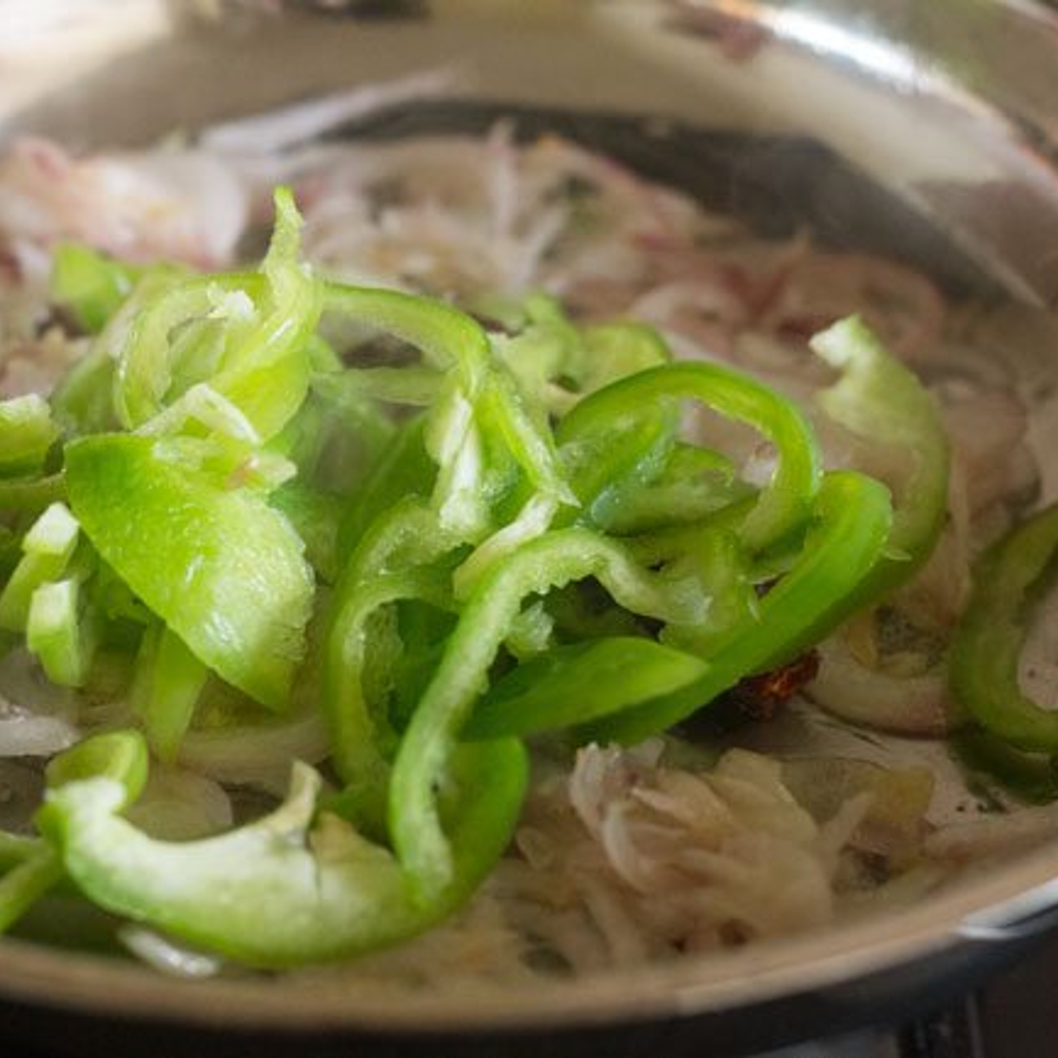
the curved pepper slice at [282, 868] camera depth - 33.3 cm.
sensor-to-sliced onion at [321, 113] distance - 50.5 cm.
the surface at [756, 89] camera distance - 49.5 cm.
the surface at [467, 411] range from camera - 36.5 cm.
